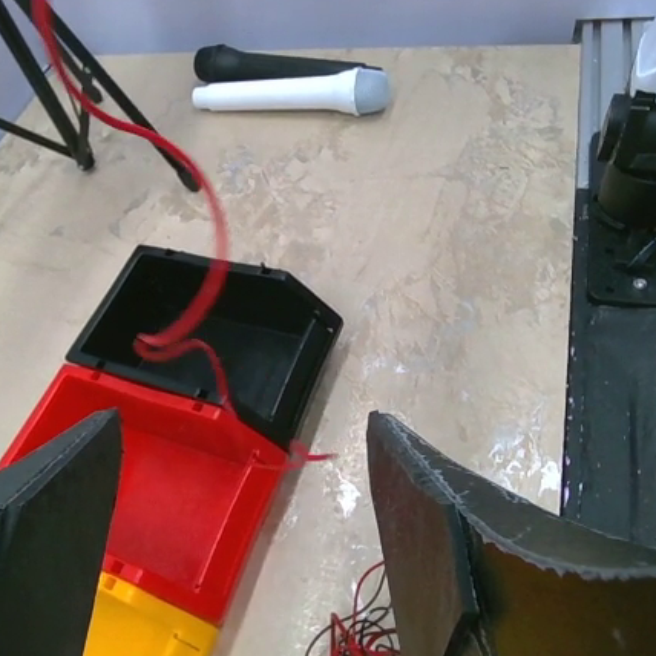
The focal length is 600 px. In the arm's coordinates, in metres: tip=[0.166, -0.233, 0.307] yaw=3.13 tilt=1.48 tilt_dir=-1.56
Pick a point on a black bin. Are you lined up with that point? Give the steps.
Black bin: pixel (270, 328)
Where the gripper would land if it went straight down: (365, 628)
Error right in the picture ≈ -0.060 m
Error up in the picture ≈ 0.239 m
Picture right, in the arm's axes = (cos(yaw), sin(yaw)) = (cos(3.13), sin(3.13)) = (-1.000, 0.012)
Picture up, in the arm's axes = (-sin(yaw), cos(yaw)) = (-0.012, -1.000)
Move = error right × picture right + error up × picture up = -0.060 × (-1.000, 0.012) + 0.239 × (-0.012, -1.000) = (0.057, -0.240) m
Target = tip + move = (0.166, -0.233) + (0.057, -0.240) = (0.223, -0.473) m
Length of the move = √(0.057² + (-0.240)²) = 0.247 m
Lined up (within 0.02 m)? 0.247 ≥ 0.02, so no
